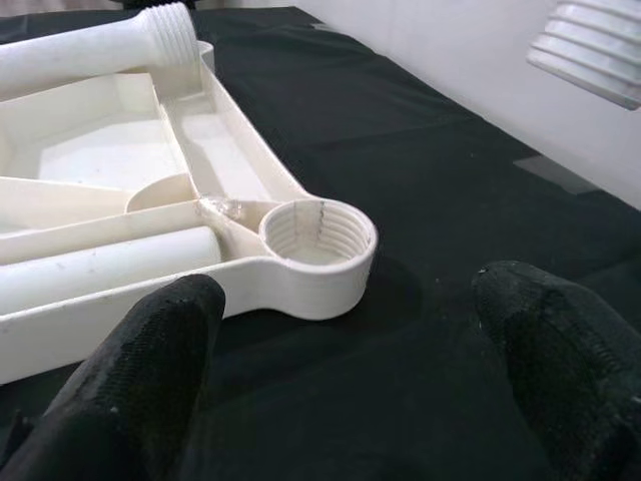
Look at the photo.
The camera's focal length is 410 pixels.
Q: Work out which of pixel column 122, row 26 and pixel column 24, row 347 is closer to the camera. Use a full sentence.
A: From the camera's viewpoint, the closer of pixel column 122, row 26 and pixel column 24, row 347 is pixel column 24, row 347.
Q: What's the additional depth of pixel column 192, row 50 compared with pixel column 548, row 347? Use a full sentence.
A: Subtracting the depth of pixel column 548, row 347 from that of pixel column 192, row 50 gives 0.290 metres.
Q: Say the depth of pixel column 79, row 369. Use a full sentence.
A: Seen from the camera, pixel column 79, row 369 lies at a depth of 0.066 metres.
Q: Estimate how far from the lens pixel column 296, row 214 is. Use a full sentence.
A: The range from the camera to pixel column 296, row 214 is 0.217 metres.
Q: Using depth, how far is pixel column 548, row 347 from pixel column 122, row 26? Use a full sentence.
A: The estimated distance from pixel column 122, row 26 to pixel column 548, row 347 is 0.394 metres.
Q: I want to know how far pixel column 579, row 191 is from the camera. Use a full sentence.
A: Pixel column 579, row 191 is at a depth of 0.328 metres.
